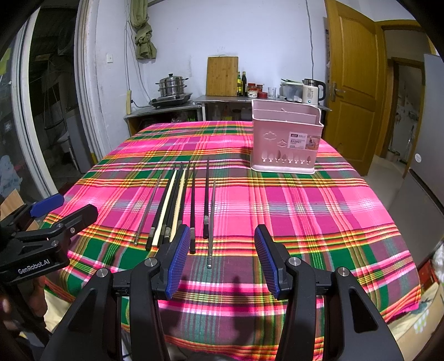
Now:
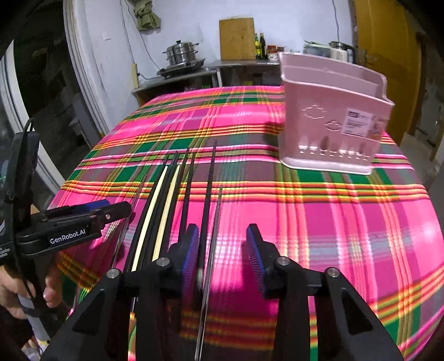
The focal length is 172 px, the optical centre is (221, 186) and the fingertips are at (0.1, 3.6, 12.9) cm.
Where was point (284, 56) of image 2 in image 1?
[255, 102]
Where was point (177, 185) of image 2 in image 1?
[186, 180]
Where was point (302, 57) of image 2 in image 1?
[267, 102]
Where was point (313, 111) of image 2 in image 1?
[269, 135]
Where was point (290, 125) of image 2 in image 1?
[256, 145]
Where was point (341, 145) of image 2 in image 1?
[288, 155]
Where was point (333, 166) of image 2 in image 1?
[285, 169]
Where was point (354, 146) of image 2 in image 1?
[298, 155]
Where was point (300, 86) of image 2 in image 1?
[262, 121]
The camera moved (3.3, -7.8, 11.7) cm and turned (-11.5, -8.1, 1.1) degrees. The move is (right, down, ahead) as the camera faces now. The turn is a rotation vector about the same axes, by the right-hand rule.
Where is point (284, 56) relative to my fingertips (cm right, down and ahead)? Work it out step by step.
Same point in image 1: (255, 102)
Lens distortion: too large to triangulate
Depth ~ 17.7 cm
Right of the camera ~ 9.0 cm
Down from the camera ~ -18.4 cm
Offset = (right, down, depth) - fingertips = (9.0, -18.4, 17.7) - (0.1, 3.6, 12.9) = (8.9, -22.0, 4.8) cm
Would the fingertips close on that exact spot? no
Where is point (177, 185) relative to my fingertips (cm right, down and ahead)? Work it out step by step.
Same point in image 1: (186, 180)
Lens distortion: small
With the camera's turn undone = (186, 180) rotated by (11.5, 8.1, -1.1) degrees = (210, 146)
Shift in y = 146 - 185 = -39 px
Pixels from centre = 146 - 186 = -40 px
Depth = (focal length * move down - pixels from centre * move ahead) / shift = (172 * (-7.8) - (-40) * 11.7) / (-39) = (-1341.6 - (-468)) / (-39) = -873.6 / (-39) = 22.4 cm
Right of the camera = (x - centre x) * depth / focal length = (177 - 221) * 22.4 / 172 = -5.7 cm
Down from the camera = (y - centre y) * depth / focal length = (185 - 186) * 22.4 / 172 = -0.1 cm
Offset = (right, down, depth) - fingertips = (-5.7, -0.1, 22.4) - (0.1, 3.6, 12.9) = (-5.8, -3.7, 9.5) cm
Would the fingertips close on that exact spot? no
